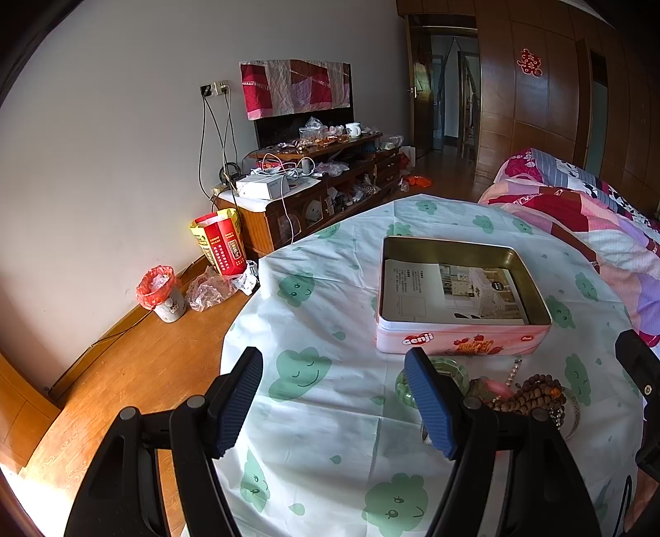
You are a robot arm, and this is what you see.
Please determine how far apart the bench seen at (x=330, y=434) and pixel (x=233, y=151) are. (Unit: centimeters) ~147.8 cm
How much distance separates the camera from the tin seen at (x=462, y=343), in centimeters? ~21.9 cm
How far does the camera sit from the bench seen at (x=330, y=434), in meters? ~0.177 m
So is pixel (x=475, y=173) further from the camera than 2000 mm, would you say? yes
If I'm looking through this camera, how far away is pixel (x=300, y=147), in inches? ~49.0 in
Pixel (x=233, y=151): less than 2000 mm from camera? yes
